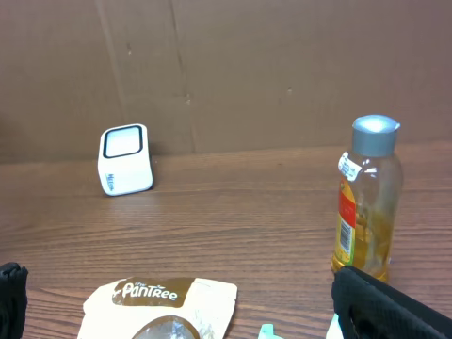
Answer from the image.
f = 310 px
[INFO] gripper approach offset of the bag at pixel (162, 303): 122 mm
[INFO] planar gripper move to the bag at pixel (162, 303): left by 23 mm and down by 148 mm
